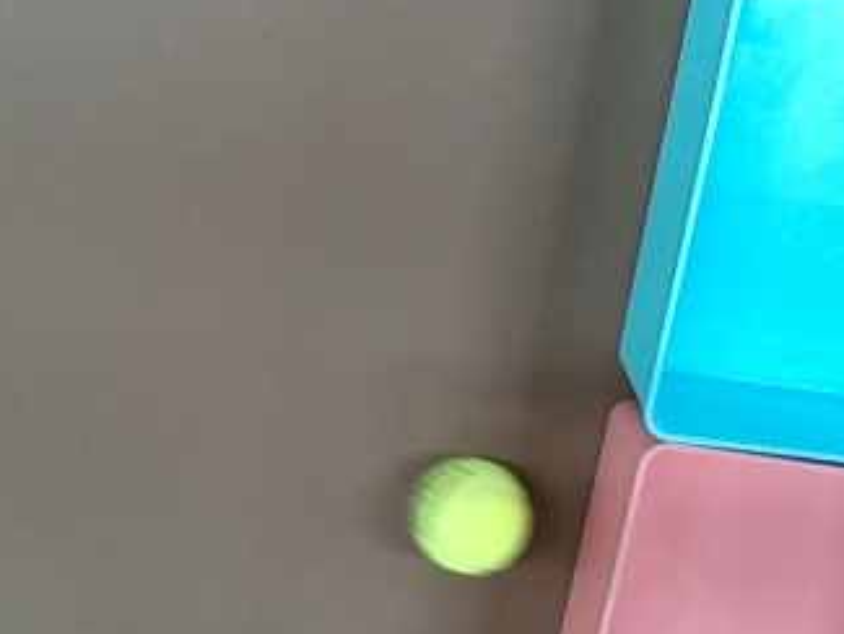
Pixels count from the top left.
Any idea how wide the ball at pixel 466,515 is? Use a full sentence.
The real width of the ball at pixel 466,515 is roughly 7 centimeters.

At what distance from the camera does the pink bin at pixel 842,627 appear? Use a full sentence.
The distance from the camera to the pink bin at pixel 842,627 is 64 centimeters.

